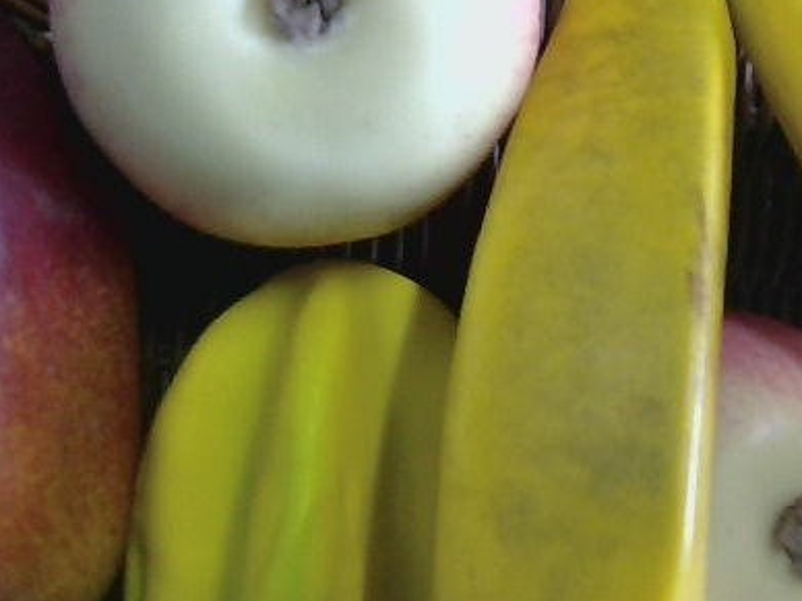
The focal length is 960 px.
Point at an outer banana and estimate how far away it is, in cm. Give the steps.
Pixel: (571, 523)
Edge pixels: (461, 316), (717, 333)
Apparent span = √((717 - 461)² + (333 - 316)²) = 257 px
True span ≈ 3.7 cm
Depth = focal length · true span / apparent span = 960 · 3.7 / 257 = 13.8 cm
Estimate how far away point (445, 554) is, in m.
0.134
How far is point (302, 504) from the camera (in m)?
0.139
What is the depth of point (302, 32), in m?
0.136
